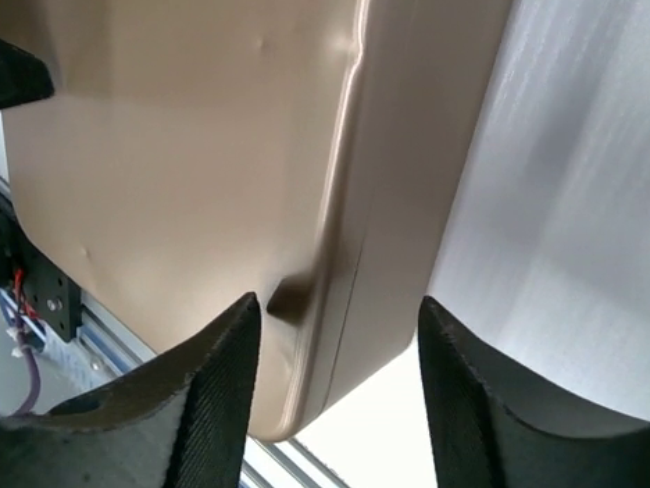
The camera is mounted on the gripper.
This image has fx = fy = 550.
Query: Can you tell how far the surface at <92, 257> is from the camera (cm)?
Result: It's roughly 21.3 centimetres from the lens.
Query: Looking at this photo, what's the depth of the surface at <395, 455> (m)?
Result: Close to 0.227 metres.
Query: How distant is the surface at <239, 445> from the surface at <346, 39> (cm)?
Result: It comes to 9.2 centimetres.
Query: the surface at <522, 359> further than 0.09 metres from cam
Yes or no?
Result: Yes.
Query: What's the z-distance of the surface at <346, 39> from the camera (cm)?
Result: Roughly 11.2 centimetres from the viewpoint.
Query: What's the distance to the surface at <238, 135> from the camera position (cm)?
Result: Depth: 14.1 centimetres.
